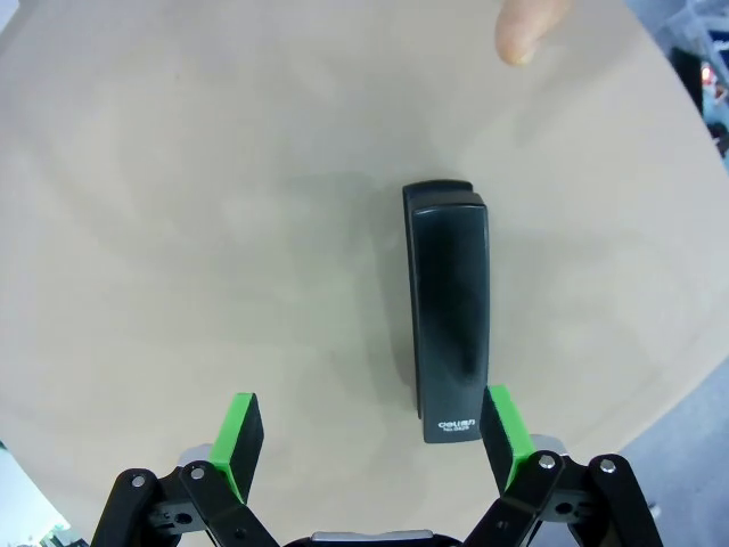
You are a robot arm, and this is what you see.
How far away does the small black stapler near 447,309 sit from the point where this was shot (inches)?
5.9
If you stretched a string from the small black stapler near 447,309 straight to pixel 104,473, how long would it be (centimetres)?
28.9
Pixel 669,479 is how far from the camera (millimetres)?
1182
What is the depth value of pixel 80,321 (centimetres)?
22.3
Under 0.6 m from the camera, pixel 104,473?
Yes.
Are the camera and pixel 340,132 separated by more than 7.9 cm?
Yes.
